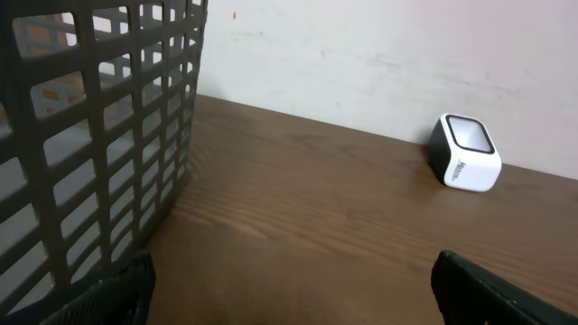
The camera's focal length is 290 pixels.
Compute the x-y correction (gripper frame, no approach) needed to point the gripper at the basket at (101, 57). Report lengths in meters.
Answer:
left 0.085, then up 0.057
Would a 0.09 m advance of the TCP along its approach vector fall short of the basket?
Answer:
no
